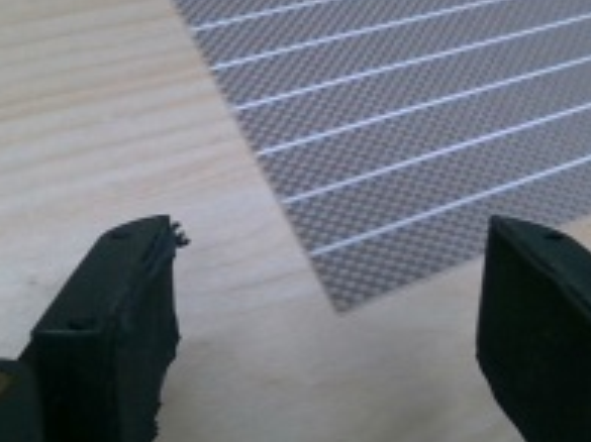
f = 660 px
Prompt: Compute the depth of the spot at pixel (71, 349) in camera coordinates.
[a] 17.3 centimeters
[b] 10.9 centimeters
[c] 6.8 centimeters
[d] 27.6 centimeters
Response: [c]

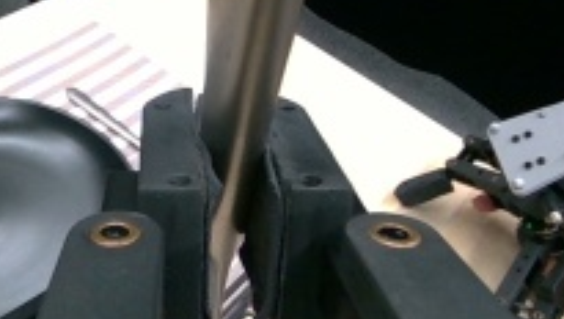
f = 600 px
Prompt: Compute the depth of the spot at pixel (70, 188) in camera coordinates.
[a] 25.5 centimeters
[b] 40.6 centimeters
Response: [b]

